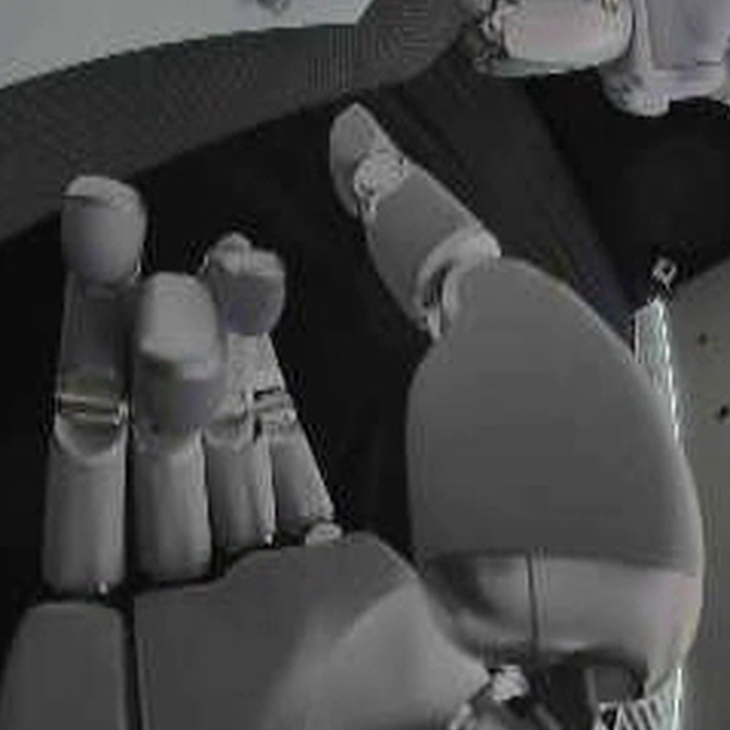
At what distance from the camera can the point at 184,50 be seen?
0.690ft

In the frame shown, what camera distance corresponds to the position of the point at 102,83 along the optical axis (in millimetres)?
178

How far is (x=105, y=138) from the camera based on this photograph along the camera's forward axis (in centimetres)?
21.6

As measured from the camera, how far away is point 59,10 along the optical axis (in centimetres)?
11.5

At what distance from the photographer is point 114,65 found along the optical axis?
17.4 centimetres

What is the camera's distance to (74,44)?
136mm

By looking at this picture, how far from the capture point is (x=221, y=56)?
0.244 m

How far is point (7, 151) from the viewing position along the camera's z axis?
154 millimetres

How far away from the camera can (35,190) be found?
0.194 m
